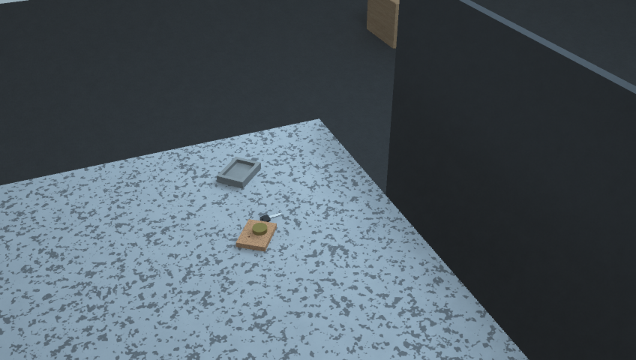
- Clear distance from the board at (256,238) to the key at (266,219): 0.6 cm
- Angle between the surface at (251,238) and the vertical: 88 deg
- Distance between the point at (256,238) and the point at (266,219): 6.9 cm
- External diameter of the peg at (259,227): 2.9 cm
